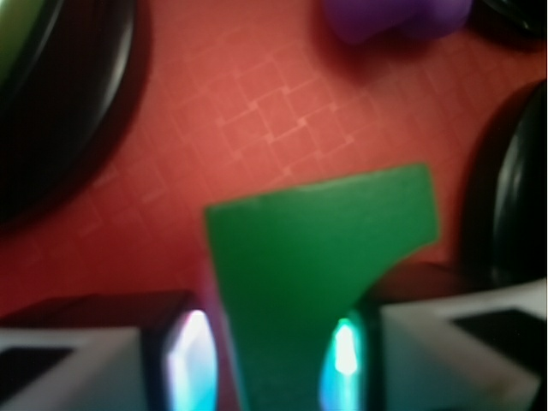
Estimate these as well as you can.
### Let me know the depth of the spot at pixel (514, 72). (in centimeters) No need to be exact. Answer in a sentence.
The spot at pixel (514, 72) has a depth from the camera of 7 cm.

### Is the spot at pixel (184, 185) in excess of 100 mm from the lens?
no

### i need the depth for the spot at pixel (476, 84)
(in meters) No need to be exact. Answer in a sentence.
Measured from the camera, the spot at pixel (476, 84) is 0.07 m away.

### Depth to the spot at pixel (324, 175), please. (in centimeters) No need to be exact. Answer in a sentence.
The depth of the spot at pixel (324, 175) is 6 cm.

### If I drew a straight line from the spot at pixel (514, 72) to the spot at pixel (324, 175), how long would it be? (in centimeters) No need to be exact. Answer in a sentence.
The direct distance between the spot at pixel (514, 72) and the spot at pixel (324, 175) works out to 6 cm.

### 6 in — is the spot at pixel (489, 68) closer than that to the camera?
yes

